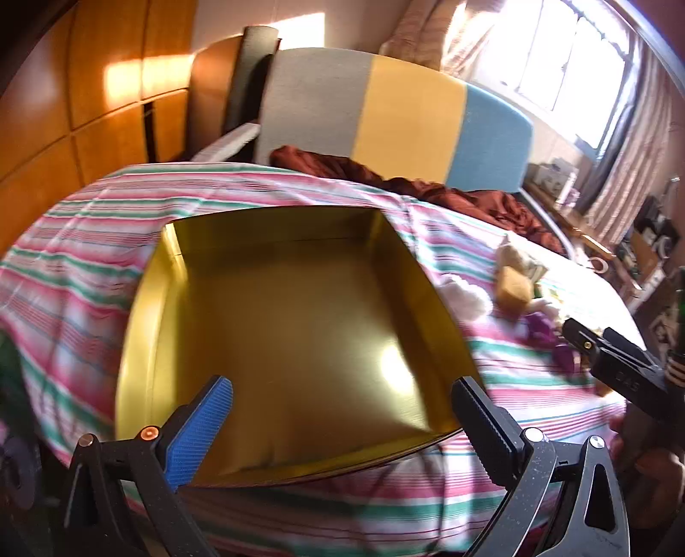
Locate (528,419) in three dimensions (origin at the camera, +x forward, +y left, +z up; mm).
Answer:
(213, -206, -132)

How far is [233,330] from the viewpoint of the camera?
0.779 feet

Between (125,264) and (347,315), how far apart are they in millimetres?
303

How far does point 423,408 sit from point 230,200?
1.342 feet

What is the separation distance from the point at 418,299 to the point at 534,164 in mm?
1518

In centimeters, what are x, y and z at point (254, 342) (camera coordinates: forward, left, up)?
(23.4, 8.0, -4.0)

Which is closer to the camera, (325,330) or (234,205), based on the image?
(325,330)

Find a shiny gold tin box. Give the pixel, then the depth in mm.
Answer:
[180, 355], 209 mm

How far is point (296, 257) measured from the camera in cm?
31.7

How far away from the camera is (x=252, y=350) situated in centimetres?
22.9

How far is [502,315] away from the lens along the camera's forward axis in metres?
0.316

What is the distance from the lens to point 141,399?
0.153 m

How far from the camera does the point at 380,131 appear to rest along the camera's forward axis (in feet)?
2.679

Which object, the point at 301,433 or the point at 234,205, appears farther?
the point at 234,205

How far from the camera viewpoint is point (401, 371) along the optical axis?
23.8 cm

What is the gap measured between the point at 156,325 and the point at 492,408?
0.274 m

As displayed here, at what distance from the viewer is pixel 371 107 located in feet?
2.510

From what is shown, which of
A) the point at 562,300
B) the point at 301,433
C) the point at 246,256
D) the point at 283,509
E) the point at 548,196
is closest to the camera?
the point at 283,509
